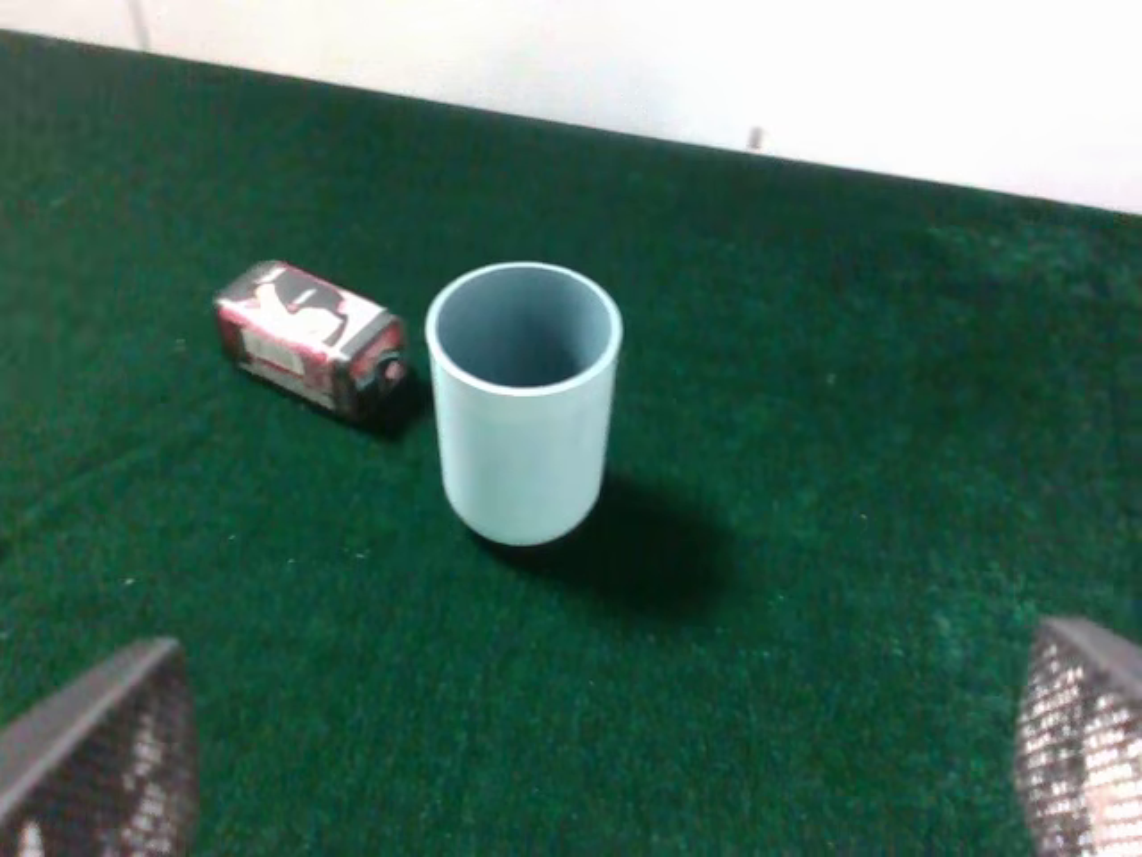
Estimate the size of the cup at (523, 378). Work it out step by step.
Actual size ≈ 11.5 cm
Endpoints: (523, 263), (523, 545)
Apparent size = 545 - 263 = 282 px
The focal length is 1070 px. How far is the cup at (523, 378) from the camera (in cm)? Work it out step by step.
Depth = focal length * actual size / apparent size = 1070 * 11.5 / 282 = 43.6 cm
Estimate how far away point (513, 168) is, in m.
0.644
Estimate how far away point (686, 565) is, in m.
0.454
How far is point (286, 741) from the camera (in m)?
0.396
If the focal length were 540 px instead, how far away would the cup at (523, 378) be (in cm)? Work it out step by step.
Depth = focal length * actual size / apparent size = 540 * 11.5 / 282 = 22.0 cm
